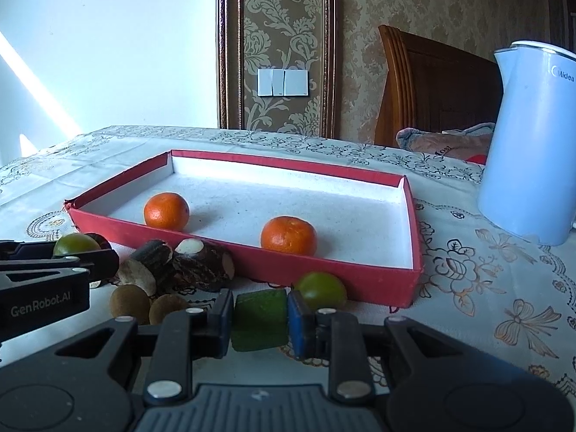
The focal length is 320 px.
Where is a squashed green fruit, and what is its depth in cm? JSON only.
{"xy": [72, 243], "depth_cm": 18.1}
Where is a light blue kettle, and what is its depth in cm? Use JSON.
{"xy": [534, 184], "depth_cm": 26.8}
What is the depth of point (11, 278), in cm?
10.0
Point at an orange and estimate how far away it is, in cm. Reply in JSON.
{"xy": [284, 234], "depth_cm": 24.4}
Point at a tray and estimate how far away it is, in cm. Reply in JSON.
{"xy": [361, 214], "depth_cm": 33.3}
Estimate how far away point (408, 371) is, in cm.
6.1
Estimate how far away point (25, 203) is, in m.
0.374
